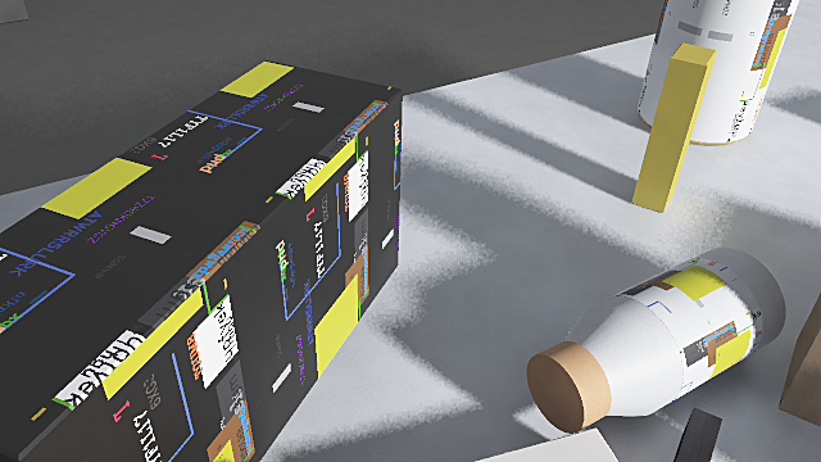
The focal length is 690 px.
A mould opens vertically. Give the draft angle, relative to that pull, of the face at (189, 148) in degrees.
90 degrees
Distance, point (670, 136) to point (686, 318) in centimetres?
14 cm
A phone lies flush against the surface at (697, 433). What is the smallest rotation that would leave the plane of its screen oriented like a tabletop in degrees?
0 degrees
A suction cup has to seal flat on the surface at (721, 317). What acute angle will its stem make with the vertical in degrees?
40 degrees
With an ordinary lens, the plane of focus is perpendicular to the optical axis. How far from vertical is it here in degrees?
37 degrees
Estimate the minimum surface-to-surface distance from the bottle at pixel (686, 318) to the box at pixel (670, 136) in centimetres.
7 cm
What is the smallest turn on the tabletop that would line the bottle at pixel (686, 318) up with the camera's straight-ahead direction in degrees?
56 degrees
